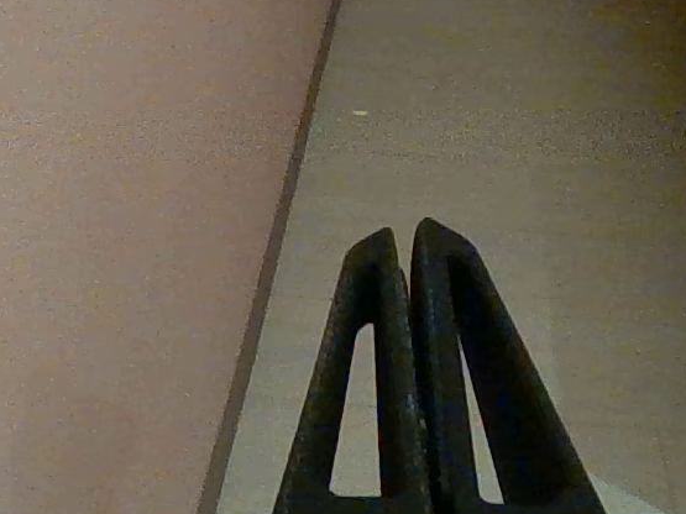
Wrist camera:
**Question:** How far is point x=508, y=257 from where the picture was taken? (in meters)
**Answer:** Point x=508, y=257 sits about 1.291 meters away.

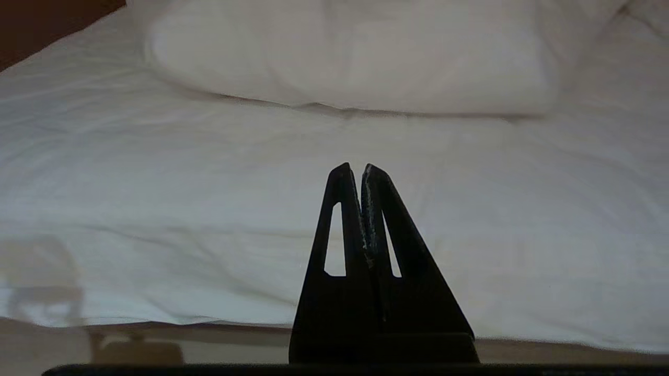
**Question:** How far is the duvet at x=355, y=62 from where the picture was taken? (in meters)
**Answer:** The duvet at x=355, y=62 sits about 0.496 meters away.

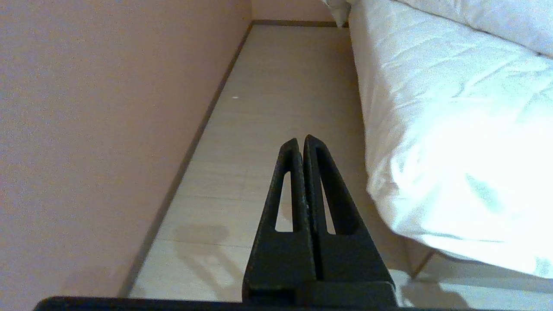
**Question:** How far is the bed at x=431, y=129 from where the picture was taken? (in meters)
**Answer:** The bed at x=431, y=129 sits about 0.533 meters away.

